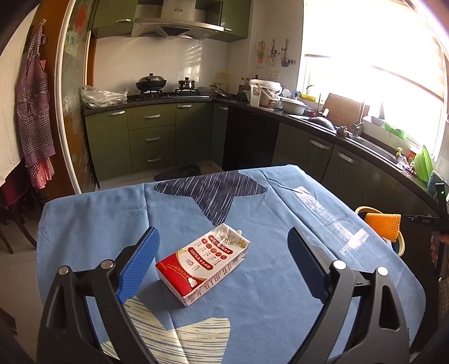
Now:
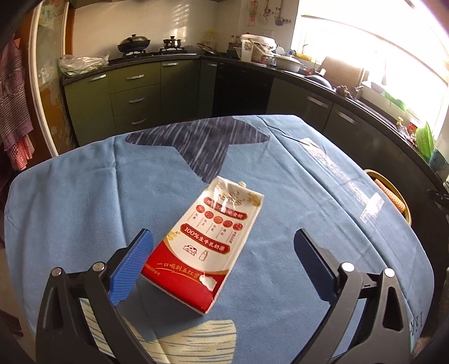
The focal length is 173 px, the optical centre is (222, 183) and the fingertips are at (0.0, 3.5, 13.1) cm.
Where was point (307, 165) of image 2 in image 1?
[297, 211]
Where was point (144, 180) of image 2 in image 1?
[169, 221]
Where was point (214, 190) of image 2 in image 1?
[218, 232]
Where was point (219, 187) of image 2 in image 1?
[222, 230]
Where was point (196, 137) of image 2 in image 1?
[209, 190]
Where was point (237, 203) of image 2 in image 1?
[230, 243]
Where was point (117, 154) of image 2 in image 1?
[148, 199]
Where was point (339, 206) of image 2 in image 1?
[321, 243]
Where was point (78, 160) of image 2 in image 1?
[115, 200]
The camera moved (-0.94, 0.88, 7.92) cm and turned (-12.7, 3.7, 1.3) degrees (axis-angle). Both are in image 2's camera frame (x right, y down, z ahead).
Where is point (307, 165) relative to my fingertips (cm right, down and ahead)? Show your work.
Same point in image 1: (297, 211)
Lens distortion: too large to triangulate
Estimated depth ≈ 26.3 cm
Right of the camera ≈ 14.2 cm
Down from the camera ≈ -2.9 cm
From the fingertips = (right, down, depth) - fingertips = (14.2, -2.9, 26.3) - (0.0, 3.5, 13.1) = (14.2, -6.4, 13.2) cm
Is that point where the fingertips would close? no
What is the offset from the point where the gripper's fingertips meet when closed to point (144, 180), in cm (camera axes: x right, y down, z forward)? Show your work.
Same point in image 1: (169, 221)
Lens distortion: too large to triangulate
Estimated depth ≈ 19.4 cm
Right of the camera ≈ -9.5 cm
Down from the camera ≈ -0.4 cm
From the fingertips = (right, down, depth) - fingertips = (-9.5, -0.4, 19.4) - (0.0, 3.5, 13.1) = (-9.5, -3.9, 6.3) cm
Is that point where the fingertips would close? no
